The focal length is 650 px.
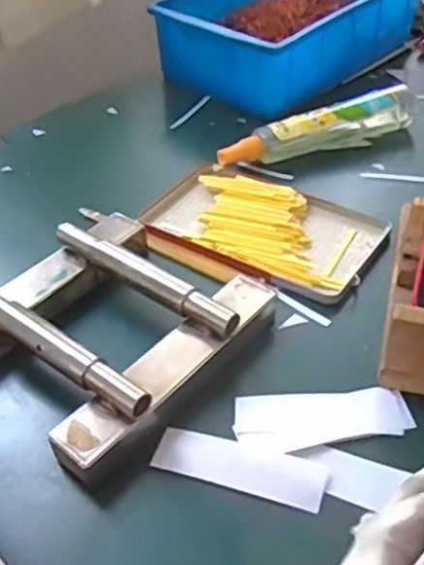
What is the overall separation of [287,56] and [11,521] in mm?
536

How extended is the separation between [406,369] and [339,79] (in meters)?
0.477

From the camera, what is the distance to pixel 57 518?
391 millimetres

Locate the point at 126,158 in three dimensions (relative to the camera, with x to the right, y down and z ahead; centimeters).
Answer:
(-9.9, -14.3, 76.8)

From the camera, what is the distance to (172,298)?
0.478 metres

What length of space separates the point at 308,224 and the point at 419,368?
0.200m

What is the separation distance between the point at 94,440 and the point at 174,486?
5.9 centimetres

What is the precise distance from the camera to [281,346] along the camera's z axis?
0.494 metres

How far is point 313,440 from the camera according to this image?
41.8 centimetres

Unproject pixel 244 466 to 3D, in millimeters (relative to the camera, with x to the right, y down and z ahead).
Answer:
(21, 118, 407)

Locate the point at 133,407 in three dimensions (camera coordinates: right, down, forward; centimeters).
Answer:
(-4.9, 7.9, 40.1)

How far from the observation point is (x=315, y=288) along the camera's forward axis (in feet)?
1.728

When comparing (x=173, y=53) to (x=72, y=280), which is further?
(x=173, y=53)

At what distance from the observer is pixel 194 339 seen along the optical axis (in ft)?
1.517

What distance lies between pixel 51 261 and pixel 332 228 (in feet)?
0.815

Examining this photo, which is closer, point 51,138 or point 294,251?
point 294,251

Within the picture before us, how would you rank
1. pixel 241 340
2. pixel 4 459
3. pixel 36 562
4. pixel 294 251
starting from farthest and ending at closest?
pixel 294 251 > pixel 241 340 > pixel 4 459 > pixel 36 562

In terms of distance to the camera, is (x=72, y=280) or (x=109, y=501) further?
(x=72, y=280)

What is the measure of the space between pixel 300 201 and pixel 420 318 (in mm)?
227

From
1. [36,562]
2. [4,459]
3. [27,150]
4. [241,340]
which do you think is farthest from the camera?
[27,150]

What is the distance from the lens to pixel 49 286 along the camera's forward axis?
0.507m

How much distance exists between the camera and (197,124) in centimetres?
78.9

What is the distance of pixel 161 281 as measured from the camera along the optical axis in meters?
0.488
